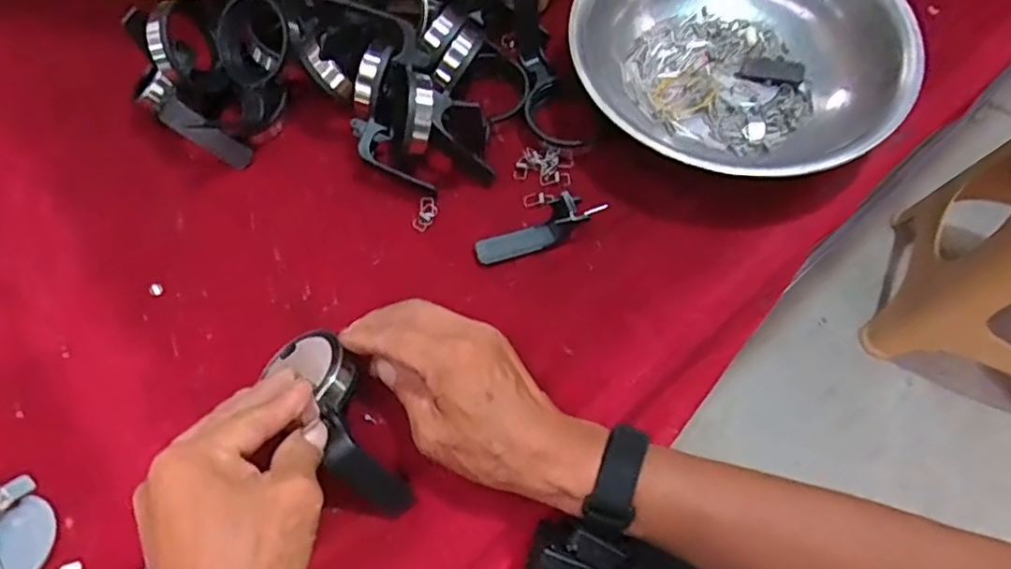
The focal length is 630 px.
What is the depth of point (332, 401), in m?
0.365
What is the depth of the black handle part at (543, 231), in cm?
45.4
